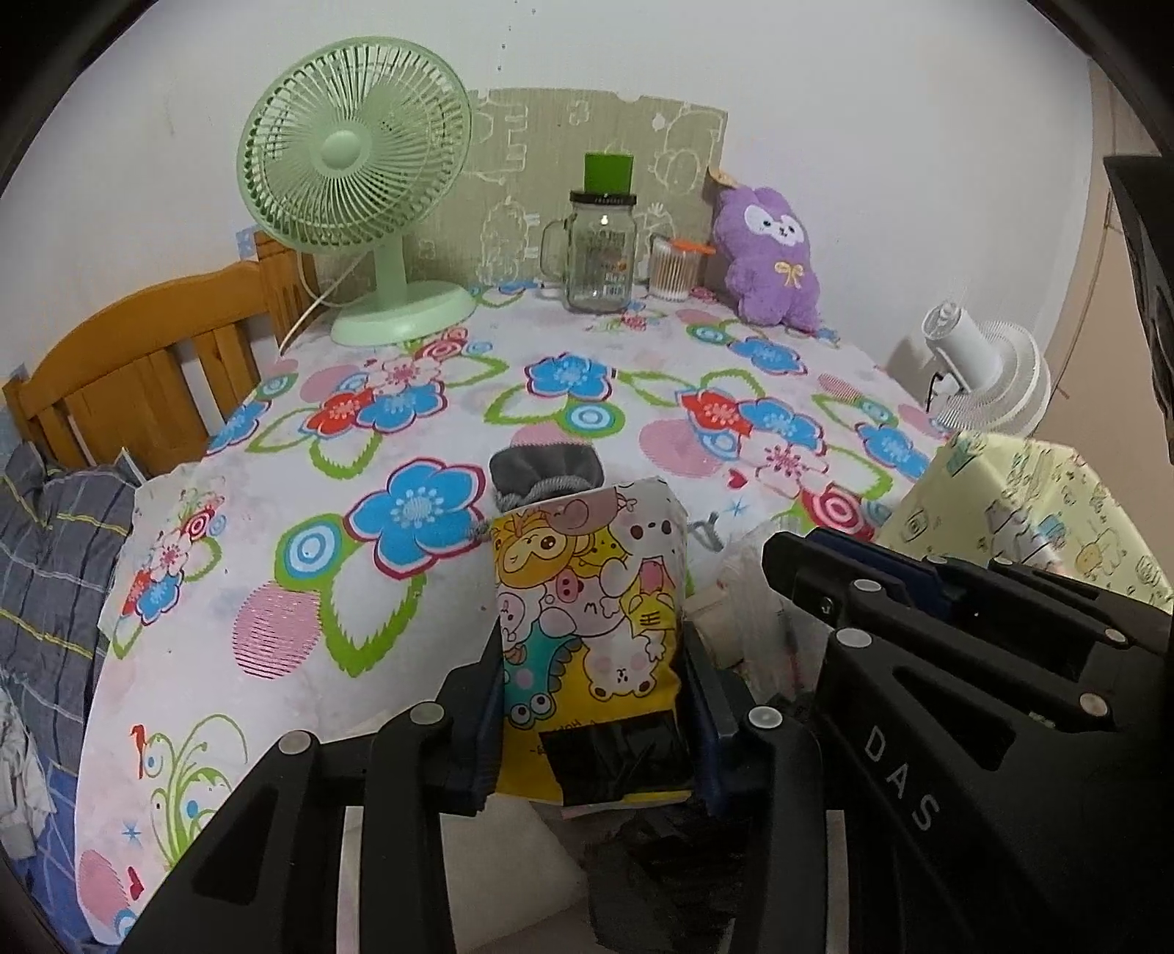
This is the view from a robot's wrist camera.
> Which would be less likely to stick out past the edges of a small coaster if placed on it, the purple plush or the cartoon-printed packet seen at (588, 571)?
the cartoon-printed packet
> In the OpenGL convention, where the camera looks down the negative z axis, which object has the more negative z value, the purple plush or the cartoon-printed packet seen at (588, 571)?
the purple plush
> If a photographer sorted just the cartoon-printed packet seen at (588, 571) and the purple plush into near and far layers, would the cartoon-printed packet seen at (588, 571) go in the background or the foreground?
the foreground
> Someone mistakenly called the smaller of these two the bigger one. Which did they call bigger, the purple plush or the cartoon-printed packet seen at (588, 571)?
the cartoon-printed packet
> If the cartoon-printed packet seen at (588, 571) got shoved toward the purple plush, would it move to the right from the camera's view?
yes
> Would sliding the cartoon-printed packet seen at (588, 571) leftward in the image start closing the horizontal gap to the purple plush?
no
